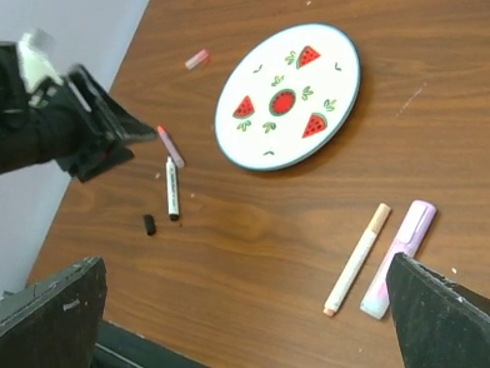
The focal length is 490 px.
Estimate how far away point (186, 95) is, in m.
0.752
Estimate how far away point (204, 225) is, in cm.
62.7
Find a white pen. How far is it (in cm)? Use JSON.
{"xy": [359, 254], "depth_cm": 48.2}
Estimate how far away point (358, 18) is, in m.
0.609
